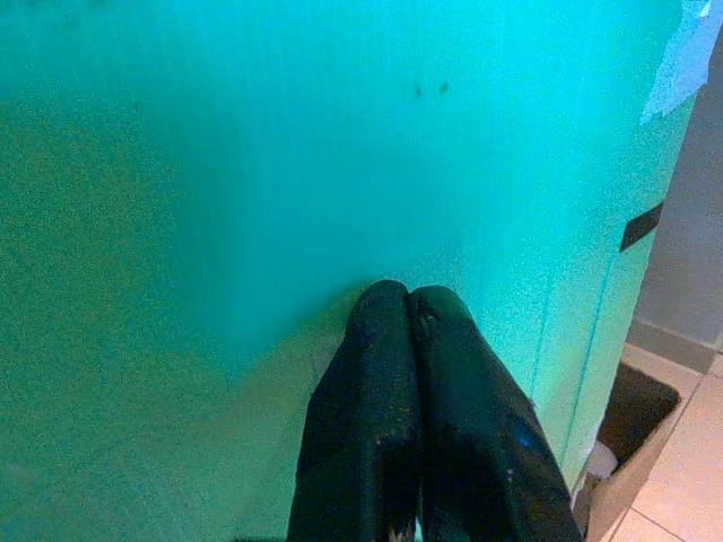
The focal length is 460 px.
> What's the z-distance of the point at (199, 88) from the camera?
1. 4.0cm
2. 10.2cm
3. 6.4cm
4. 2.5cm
3. 6.4cm
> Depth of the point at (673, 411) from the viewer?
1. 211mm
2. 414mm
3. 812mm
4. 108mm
3. 812mm
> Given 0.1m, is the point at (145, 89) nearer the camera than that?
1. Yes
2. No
1. Yes
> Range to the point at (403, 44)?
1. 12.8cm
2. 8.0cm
2. 8.0cm
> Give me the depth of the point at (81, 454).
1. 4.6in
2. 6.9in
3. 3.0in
3. 3.0in
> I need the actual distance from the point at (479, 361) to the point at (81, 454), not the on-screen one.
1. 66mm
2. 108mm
1. 66mm
